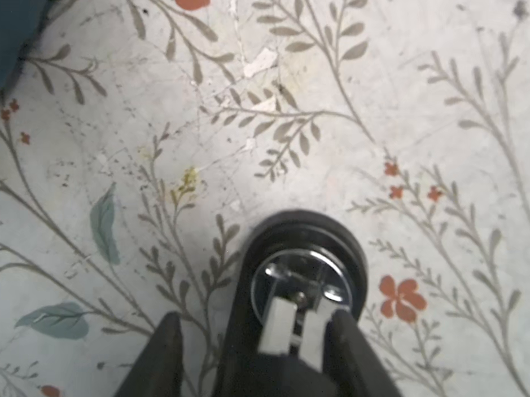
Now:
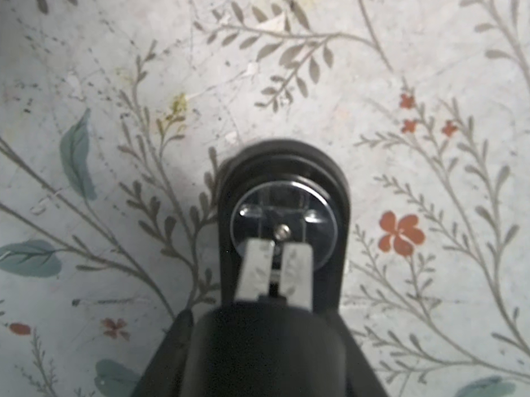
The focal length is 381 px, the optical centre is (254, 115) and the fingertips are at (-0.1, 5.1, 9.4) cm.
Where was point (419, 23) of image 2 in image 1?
[393, 100]
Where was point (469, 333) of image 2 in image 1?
out of view
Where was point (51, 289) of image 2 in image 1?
[79, 351]
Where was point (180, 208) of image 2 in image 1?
[192, 272]
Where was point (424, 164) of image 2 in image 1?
[415, 228]
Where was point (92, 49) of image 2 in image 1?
[118, 132]
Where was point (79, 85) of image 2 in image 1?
[107, 162]
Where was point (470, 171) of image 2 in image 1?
[461, 235]
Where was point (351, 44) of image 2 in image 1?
[335, 119]
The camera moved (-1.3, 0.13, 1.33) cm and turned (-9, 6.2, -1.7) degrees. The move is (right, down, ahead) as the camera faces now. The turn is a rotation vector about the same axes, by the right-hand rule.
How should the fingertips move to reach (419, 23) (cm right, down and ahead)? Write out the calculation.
Match in image 1: (393, 100)
Lens distortion: small
Corrected for the turn = (393, 100) rotated by (9, -6.2, 1.7) degrees = (351, 44)
Shift in x = 351 − 419 = -68 px
Pixels from centre = 351 − 254 = 97 px
Depth = (focal length × move right − pixels from centre × move ahead) ÷ shift = (381 × (-1.3) − 97 × 1.33) ÷ (-68) = (-495.3 − 129.01) ÷ (-68) = -624.31 ÷ (-68) = 9.2 cm
Right of the camera = (x − centre x) × depth ÷ focal length = (419 − 254) × 9.2 ÷ 381 = 4.0 cm
Down from the camera = (y − centre y) × depth ÷ focal length = (23 − 115) × 9.2 ÷ 381 = -2.2 cm
From the fingertips = (right, down, depth) − fingertips = (4.0, -2.2, 9.2) − (-0.1, 5.1, 9.4) = (4.1, -7.3, -0.2) cm
Would closing now pinch that exact spot? no
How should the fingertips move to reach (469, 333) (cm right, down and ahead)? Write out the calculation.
Match in image 1: out of view, so can't triangulate
Estimated depth ≈ 12.0 cm
Right of the camera ≈ 6.8 cm
Down from the camera ≈ 6.5 cm
From the fingertips = (right, down, depth) − fingertips = (6.8, 6.5, 12.0) − (-0.1, 5.1, 9.4) = (6.9, 1.4, 2.6) cm
Would closing now pinch that exact spot? no
